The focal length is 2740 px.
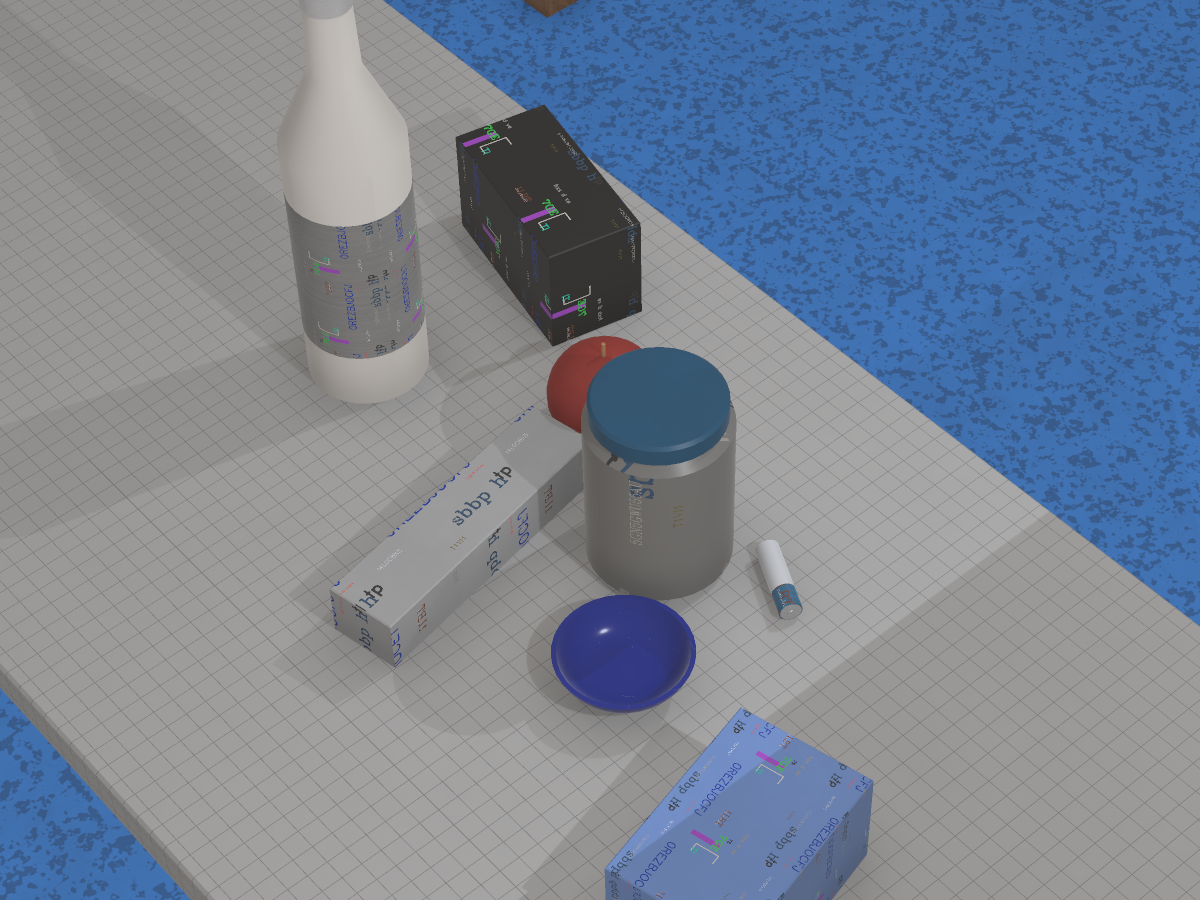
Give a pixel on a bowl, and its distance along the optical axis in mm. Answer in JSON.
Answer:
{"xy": [623, 653], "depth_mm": 1560}

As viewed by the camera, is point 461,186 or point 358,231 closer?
point 358,231

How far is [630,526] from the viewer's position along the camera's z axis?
153.9 cm

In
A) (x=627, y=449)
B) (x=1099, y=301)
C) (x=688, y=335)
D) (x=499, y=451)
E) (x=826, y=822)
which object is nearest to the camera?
(x=826, y=822)

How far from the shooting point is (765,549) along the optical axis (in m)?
1.60

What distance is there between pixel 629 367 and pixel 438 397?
20.6 cm

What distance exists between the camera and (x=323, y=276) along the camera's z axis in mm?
1624

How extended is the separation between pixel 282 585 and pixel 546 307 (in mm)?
251

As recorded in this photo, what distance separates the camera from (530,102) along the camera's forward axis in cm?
324.0

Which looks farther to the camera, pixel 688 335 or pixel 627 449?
pixel 688 335

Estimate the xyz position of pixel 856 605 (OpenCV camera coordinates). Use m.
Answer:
(0.148, 0.090, 1.585)

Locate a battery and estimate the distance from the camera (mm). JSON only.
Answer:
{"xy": [778, 579], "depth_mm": 1581}

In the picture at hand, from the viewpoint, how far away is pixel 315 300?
1.65 metres

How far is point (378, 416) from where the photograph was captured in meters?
1.69

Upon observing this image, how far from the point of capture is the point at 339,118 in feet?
5.08

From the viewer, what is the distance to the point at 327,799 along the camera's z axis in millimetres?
1501

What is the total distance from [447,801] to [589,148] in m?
1.77

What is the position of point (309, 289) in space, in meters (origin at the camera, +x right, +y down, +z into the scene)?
(-0.174, -0.096, 1.643)

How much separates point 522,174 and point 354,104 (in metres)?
0.20
